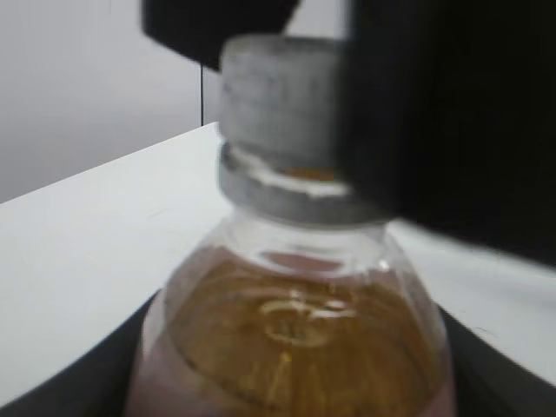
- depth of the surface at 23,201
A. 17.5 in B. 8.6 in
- A. 17.5 in
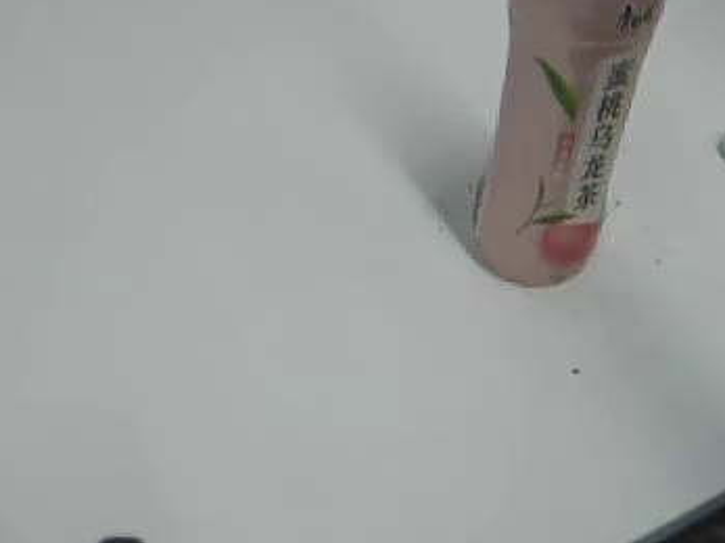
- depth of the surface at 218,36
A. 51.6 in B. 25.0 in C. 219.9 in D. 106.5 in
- B. 25.0 in
